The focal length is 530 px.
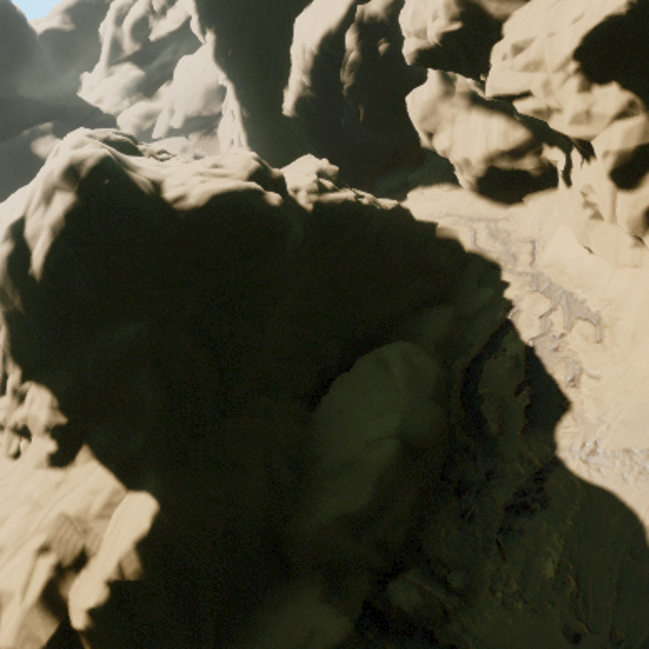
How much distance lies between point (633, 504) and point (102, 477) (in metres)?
10.6

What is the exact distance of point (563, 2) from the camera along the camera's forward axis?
53.7ft

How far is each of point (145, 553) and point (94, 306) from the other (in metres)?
5.38

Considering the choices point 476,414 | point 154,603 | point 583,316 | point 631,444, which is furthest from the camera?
point 583,316

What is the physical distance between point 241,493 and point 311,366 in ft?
21.9

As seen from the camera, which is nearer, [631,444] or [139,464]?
[139,464]

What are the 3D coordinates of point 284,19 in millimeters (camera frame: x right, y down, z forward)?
(-3003, -20489, 37634)

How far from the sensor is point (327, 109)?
35.8 meters

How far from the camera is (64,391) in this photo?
11254 millimetres

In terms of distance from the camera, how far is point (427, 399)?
14375 millimetres

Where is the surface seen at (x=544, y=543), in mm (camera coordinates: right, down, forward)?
(4390, 4495, 11420)

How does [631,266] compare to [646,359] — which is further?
[631,266]

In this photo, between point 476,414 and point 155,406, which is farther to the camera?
point 476,414

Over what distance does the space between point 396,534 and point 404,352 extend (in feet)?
18.1

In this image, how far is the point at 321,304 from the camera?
18.0m

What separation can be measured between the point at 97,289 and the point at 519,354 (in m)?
11.9

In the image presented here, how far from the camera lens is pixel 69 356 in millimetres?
11519

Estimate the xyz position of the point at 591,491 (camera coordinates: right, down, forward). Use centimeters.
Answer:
(547, 355, 1197)

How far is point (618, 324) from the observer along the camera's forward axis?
1507 centimetres

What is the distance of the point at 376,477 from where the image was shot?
1259 centimetres

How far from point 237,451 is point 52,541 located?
455cm

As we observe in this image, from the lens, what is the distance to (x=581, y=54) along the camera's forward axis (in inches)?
617

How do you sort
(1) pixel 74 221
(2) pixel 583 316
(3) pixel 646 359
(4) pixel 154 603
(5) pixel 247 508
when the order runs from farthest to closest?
(2) pixel 583 316 > (3) pixel 646 359 > (5) pixel 247 508 > (1) pixel 74 221 > (4) pixel 154 603
